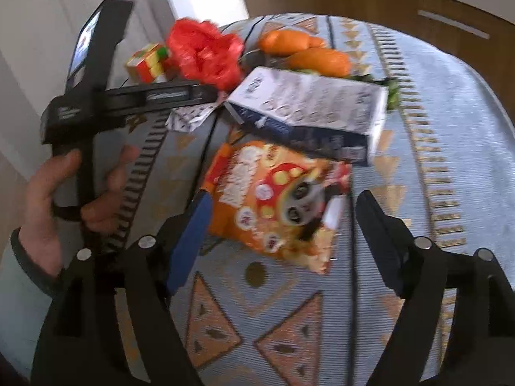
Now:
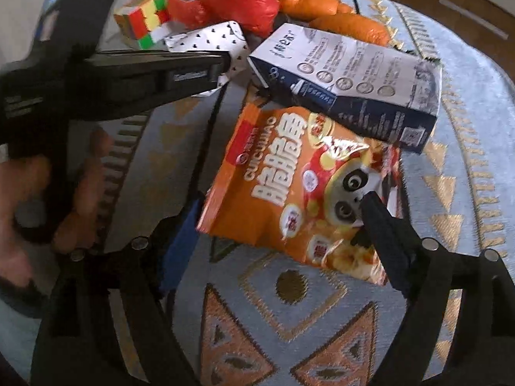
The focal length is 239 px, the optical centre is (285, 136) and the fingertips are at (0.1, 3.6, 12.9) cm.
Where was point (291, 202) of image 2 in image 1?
[245, 205]
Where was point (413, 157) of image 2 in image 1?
[364, 170]
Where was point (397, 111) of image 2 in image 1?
[335, 134]
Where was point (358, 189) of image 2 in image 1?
[303, 197]
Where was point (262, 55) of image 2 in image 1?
[235, 99]
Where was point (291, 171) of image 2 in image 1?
[246, 184]
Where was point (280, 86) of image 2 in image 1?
[250, 122]
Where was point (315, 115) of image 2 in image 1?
[270, 145]
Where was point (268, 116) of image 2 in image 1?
[234, 150]
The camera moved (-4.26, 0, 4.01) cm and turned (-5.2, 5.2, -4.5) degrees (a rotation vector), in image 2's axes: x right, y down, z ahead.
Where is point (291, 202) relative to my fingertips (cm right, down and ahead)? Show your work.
In image 1: (245, 205)
Lens distortion: small
With the camera's turn undone = (245, 205) rotated by (5.2, -5.2, 4.5) degrees = (219, 179)
Shift in x = 219 - 291 = -72 px
Pixels from centre = 219 - 285 = -66 px
Depth = (focal length * move right - pixels from centre * move ahead) / shift = (239 * (-4.26) - (-66) * 4.01) / (-72) = (-1018.14 - (-264.66)) / (-72) = -753.48 / (-72) = 10.5 cm
Right of the camera = (x - centre x) * depth / focal length = (291 - 285) * 10.5 / 239 = 0.3 cm
Down from the camera = (y - centre y) * depth / focal length = (202 - 136) * 10.5 / 239 = 2.9 cm
From the fingertips = (right, down, depth) - fingertips = (0.3, 2.9, 10.5) - (0.1, 3.6, 12.9) = (0.2, -0.7, -2.4) cm
Between the fingers? maybe
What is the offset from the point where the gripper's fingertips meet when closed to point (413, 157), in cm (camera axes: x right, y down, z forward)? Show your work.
In image 1: (364, 170)
Lens distortion: too large to triangulate
Estimated depth ~ 14.4 cm
Right of the camera ~ 8.6 cm
Down from the camera ~ 1.4 cm
From the fingertips = (right, down, depth) - fingertips = (8.6, 1.4, 14.4) - (0.1, 3.6, 12.9) = (8.5, -2.2, 1.5) cm
Between the fingers? no
